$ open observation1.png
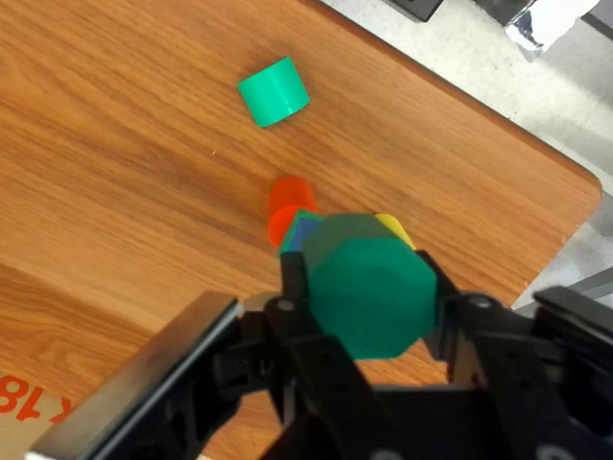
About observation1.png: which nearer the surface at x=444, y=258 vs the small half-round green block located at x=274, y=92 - the small half-round green block located at x=274, y=92
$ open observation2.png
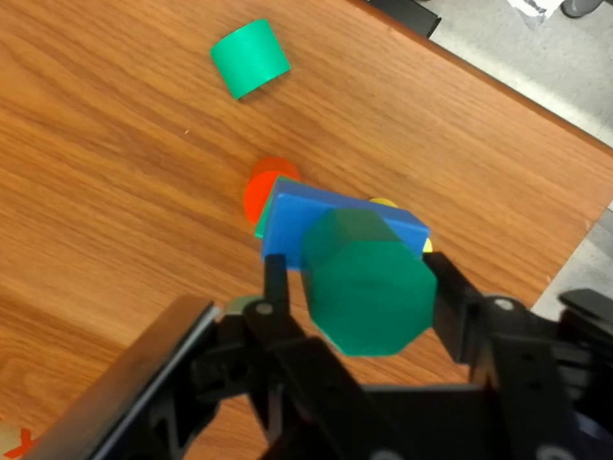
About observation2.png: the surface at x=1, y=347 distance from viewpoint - 31 centimetres
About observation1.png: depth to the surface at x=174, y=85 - 30 centimetres
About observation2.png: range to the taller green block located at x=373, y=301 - 14 centimetres
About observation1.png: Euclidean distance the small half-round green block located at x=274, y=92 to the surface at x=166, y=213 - 12 centimetres
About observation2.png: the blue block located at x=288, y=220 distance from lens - 18 centimetres
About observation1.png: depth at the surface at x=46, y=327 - 36 centimetres
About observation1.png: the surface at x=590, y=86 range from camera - 111 centimetres
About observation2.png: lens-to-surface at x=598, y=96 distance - 108 centimetres
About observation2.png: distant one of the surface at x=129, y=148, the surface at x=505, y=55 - the surface at x=505, y=55
